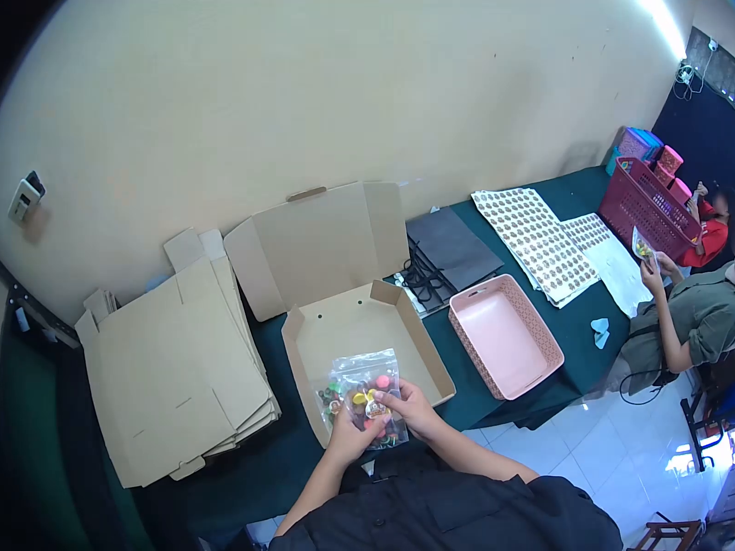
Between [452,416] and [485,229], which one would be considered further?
[485,229]

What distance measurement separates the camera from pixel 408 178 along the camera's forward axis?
0.832 meters

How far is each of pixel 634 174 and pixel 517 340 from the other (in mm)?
1285

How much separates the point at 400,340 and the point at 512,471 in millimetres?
475

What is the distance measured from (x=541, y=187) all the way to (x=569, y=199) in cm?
17.1

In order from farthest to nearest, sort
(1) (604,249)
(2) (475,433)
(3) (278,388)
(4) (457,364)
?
(2) (475,433), (1) (604,249), (4) (457,364), (3) (278,388)

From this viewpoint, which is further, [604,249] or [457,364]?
[604,249]

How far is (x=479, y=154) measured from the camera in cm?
91.8

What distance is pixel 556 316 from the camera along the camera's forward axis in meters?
0.730

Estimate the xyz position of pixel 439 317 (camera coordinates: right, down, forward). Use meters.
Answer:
(0.201, 0.119, 0.771)

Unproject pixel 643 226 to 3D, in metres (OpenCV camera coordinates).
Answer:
(1.229, -0.233, 0.789)

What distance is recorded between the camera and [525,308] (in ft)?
2.405

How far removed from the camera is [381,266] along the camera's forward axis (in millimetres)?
841

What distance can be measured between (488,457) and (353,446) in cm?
21.0

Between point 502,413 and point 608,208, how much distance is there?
1115 millimetres

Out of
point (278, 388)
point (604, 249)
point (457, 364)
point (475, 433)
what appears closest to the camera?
point (278, 388)

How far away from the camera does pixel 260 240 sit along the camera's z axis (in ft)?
2.233

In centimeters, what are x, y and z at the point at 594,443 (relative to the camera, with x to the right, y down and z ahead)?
(147.0, 113.8, 115.5)

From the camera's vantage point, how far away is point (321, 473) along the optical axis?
0.354m

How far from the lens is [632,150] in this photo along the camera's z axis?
1.041m

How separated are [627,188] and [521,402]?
1076 millimetres

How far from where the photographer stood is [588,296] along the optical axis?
767 millimetres

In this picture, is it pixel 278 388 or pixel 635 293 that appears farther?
pixel 635 293
